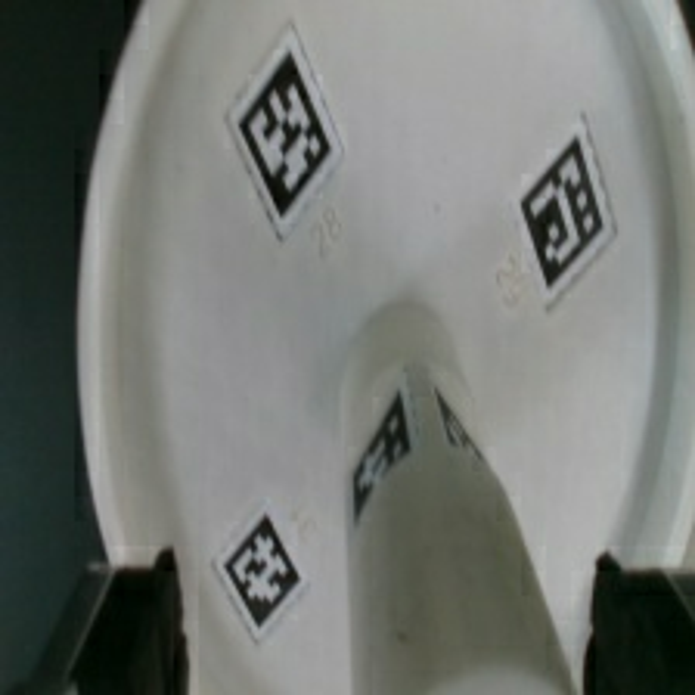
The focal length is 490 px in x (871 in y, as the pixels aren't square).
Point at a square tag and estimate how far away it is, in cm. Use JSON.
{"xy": [283, 128], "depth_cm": 15.1}
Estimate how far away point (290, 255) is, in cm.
15.9
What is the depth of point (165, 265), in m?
0.16
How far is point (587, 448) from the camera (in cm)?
17.9
